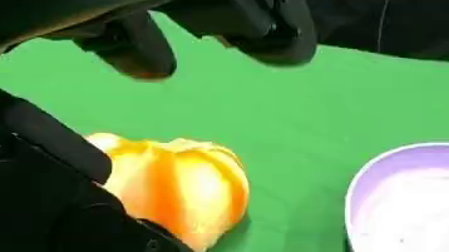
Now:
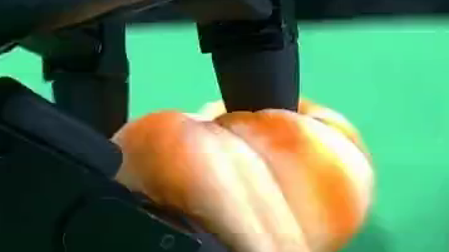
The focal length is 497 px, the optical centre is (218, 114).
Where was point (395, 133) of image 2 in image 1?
[315, 138]
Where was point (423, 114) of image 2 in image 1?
[333, 127]
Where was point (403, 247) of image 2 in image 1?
[312, 211]
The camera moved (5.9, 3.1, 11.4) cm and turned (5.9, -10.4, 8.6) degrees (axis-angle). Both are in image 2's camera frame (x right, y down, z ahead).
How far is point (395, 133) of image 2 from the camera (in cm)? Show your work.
Same point in image 1: (315, 138)
Lens distortion: small
Corrected for the turn = (315, 138) rotated by (-5.9, 10.4, -8.6) degrees = (421, 170)
Parallax in y = 170 - 133 = 37 px
Pixels from centre = 170 - 114 = 56 px
Depth = (focal length * move down - pixels from centre * move ahead) / parallax = (497 * 3.1 - 56 * 11.4) / 37 = (1540.7 - 638.4) / 37 = 902.3 / 37 = 24.4 cm
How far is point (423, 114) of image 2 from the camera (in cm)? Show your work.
Same point in image 1: (333, 127)
Lens distortion: small
Corrected for the turn = (333, 127) rotated by (-5.9, 10.4, -8.6) degrees = (439, 155)
Parallax in y = 155 - 114 = 41 px
Pixels from centre = 155 - 114 = 41 px
Depth = (focal length * move down - pixels from centre * move ahead) / parallax = (497 * 3.1 - 41 * 11.4) / 41 = (1540.7 - 467.4) / 41 = 1073.3 / 41 = 26.2 cm
